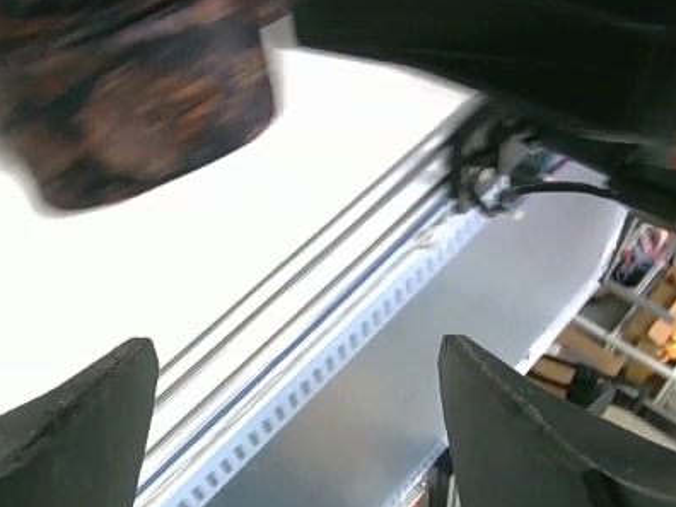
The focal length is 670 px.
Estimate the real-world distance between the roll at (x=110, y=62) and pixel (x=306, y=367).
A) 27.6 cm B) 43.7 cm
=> A)
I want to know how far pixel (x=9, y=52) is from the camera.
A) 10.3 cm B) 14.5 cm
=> B)
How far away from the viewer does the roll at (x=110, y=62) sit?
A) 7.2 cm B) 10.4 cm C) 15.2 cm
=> C)
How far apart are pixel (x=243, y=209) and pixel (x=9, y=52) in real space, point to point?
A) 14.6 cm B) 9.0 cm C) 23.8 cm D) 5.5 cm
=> A)
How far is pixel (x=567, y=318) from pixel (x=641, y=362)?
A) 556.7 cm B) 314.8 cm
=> B)
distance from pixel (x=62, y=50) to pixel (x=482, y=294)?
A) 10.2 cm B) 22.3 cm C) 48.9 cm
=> C)
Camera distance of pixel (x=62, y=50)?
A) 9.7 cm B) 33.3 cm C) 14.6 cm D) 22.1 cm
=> C)
